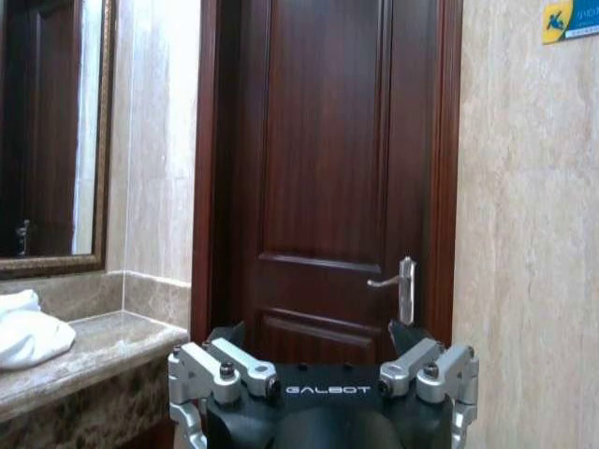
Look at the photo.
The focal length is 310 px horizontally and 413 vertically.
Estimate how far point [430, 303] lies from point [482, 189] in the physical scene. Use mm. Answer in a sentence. As the crow flies, point [482, 189] to point [430, 303] is 228 millimeters.
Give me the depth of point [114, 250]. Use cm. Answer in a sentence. The distance from the camera to point [114, 250] is 115.6 centimeters.
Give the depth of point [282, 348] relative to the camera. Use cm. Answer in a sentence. Point [282, 348] has a depth from the camera of 100.8 centimeters.
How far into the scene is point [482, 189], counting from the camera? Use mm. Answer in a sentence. Measured from the camera, point [482, 189] is 692 millimeters away.
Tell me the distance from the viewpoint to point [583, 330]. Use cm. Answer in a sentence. In this image, the depth of point [583, 330] is roughly 61.1 centimeters.
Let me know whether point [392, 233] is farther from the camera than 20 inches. yes
